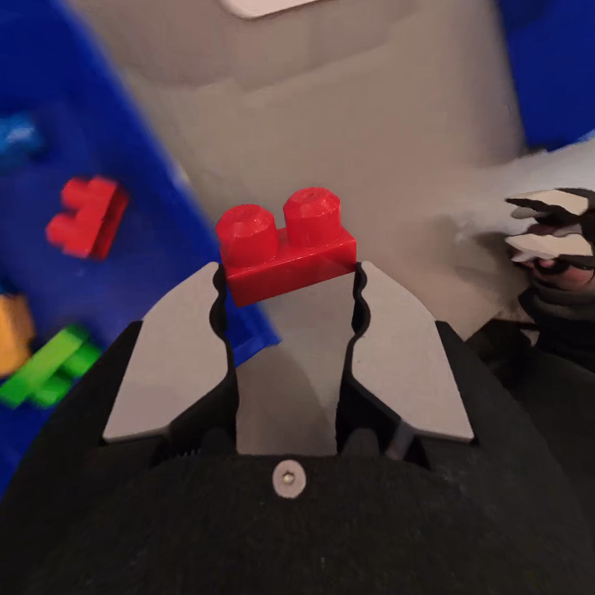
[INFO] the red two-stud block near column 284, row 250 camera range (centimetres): 13
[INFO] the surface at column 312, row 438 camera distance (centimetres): 35
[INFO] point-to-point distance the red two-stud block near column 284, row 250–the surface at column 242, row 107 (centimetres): 25
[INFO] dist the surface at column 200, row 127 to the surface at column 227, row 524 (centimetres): 33
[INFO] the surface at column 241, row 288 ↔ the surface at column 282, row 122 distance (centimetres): 27
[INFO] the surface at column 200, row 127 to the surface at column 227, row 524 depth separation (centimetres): 23
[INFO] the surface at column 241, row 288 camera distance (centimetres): 13
